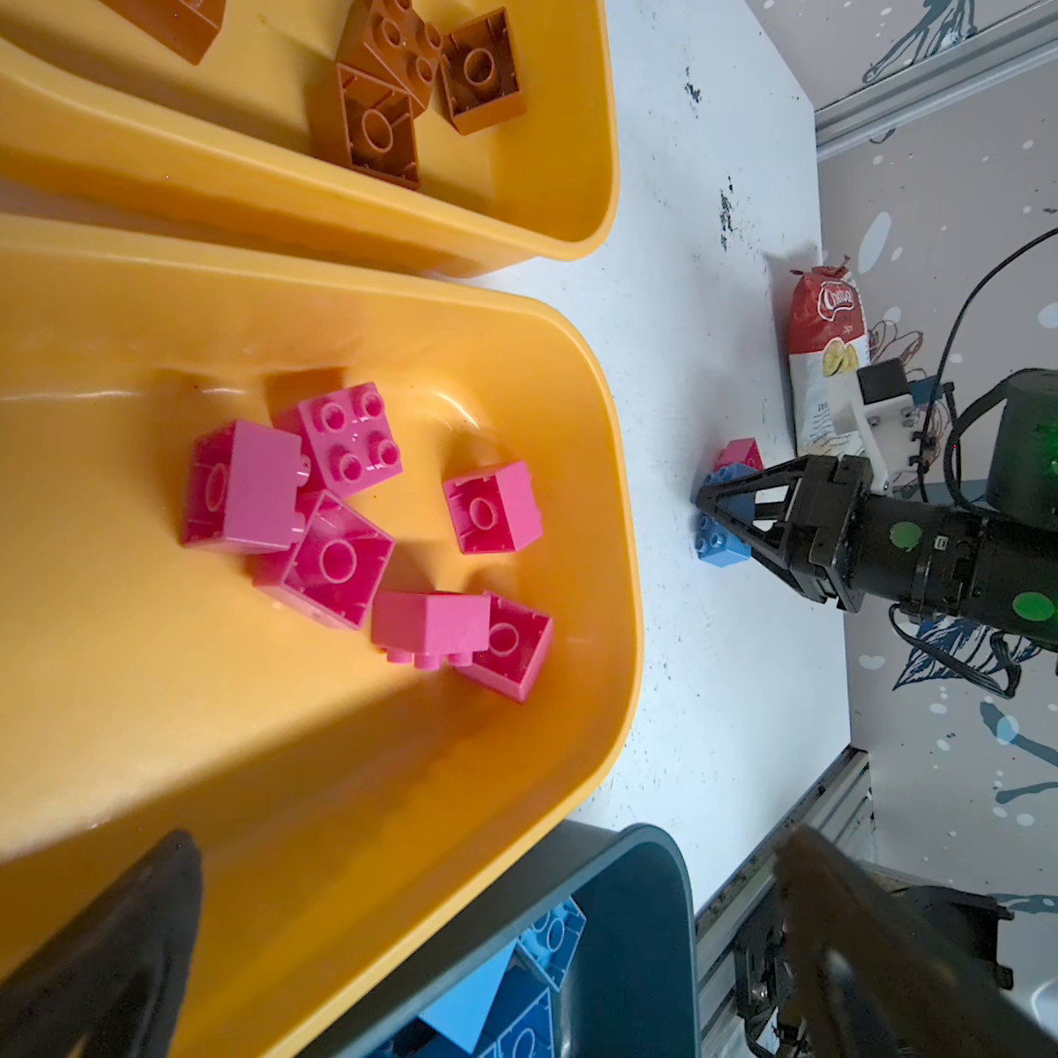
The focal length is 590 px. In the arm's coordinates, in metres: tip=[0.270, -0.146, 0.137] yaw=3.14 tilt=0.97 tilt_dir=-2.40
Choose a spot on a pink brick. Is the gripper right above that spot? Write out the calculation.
Pink brick: pixel (247, 460)
Spot straight below the gripper: (192, 737)
Offset right in the picture ≈ -0.003 m
Offset up in the picture ≈ 0.073 m
Picture right, in the arm's axes = (cos(yaw), sin(yaw)) = (cos(3.14), sin(3.14)) = (-1.000, 0.002)
Picture up, in the arm's axes = (-sin(yaw), cos(yaw)) = (-0.002, -1.000)
Move = offset right * picture right + offset up * picture up = -0.003 * (-1.000, 0.002) + 0.073 * (-0.002, -1.000) = (0.003, -0.073) m
Target = tip + move = (0.270, -0.146) + (0.003, -0.073) = (0.273, -0.219) m
Length of the move = sqrt(0.003^2 + (-0.073)^2) = 0.073 m
Lined up (within 0.02 m)? 0.073 >= 0.02, so no
